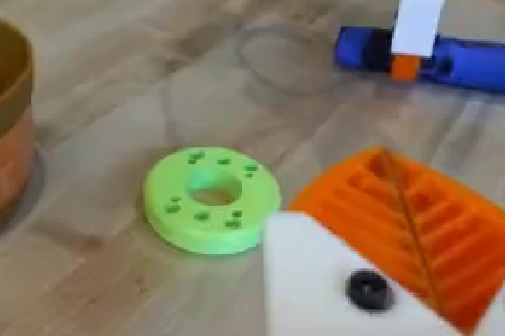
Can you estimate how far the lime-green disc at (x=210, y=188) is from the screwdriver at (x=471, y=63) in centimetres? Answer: 29.3 cm
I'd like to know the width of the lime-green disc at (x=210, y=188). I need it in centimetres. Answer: 8.7 cm
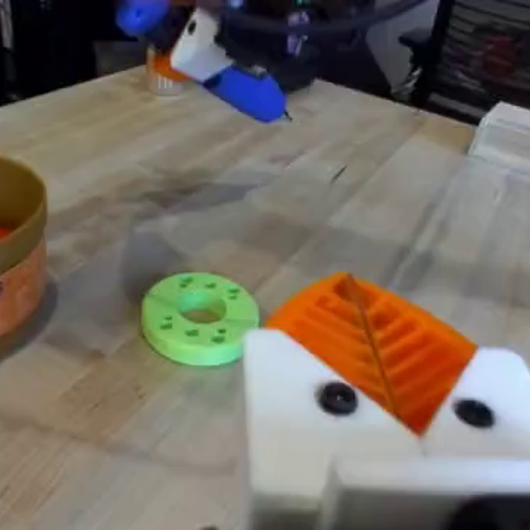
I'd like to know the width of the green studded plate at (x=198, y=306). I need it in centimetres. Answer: 8.6 cm
